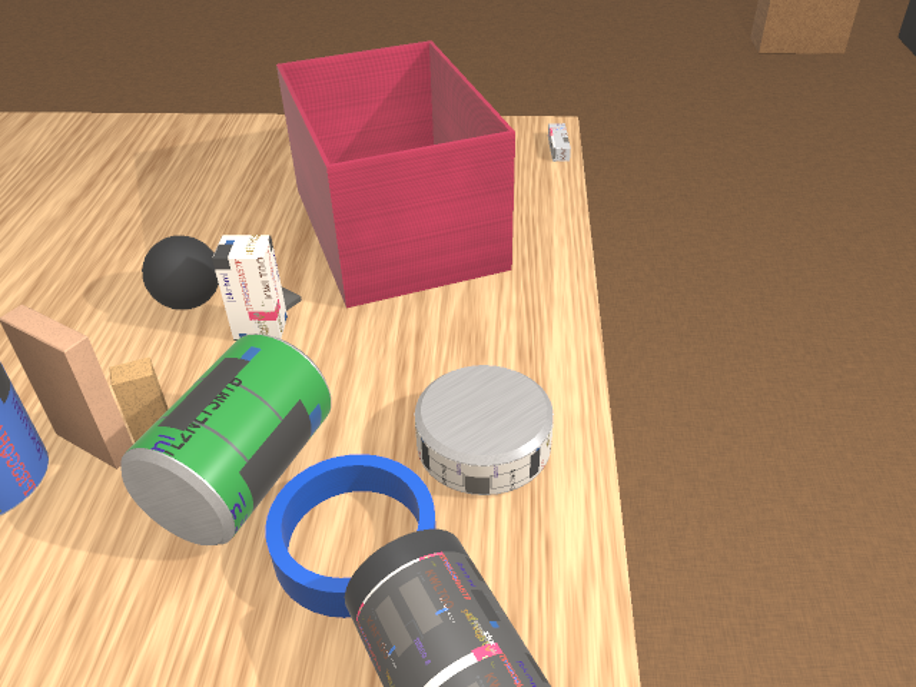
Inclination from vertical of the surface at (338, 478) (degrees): 0°
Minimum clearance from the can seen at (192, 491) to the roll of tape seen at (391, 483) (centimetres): 0.6 cm
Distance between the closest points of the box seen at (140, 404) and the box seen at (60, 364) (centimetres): 0.5 cm
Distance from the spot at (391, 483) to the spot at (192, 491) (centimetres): 11.4 cm
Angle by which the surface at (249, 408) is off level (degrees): 32°
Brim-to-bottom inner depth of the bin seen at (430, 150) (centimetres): 11.8 cm
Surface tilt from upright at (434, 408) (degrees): 90°
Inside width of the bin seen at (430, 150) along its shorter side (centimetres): 13.2 cm
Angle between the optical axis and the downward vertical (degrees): 49°
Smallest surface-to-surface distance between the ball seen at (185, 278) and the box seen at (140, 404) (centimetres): 9.8 cm
